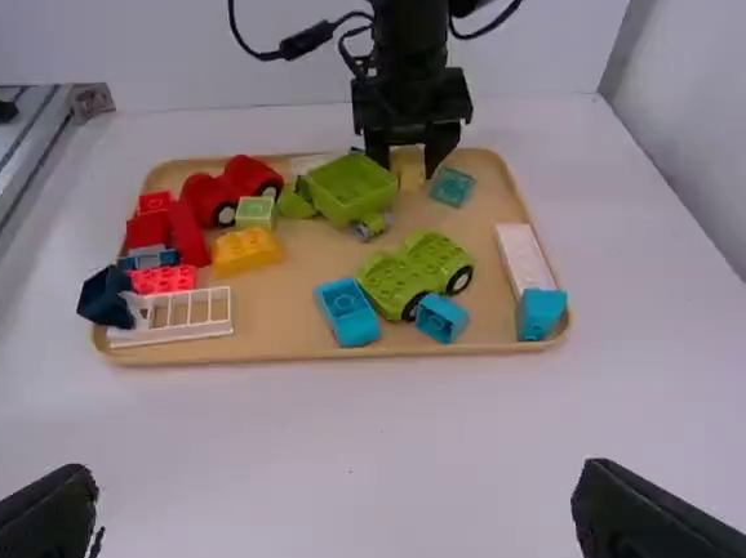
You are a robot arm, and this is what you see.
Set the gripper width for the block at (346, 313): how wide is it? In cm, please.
3.7
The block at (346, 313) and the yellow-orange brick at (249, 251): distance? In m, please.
0.108
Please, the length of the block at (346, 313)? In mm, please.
59
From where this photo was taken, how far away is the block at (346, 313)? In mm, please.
390
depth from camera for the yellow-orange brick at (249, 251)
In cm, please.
43.7
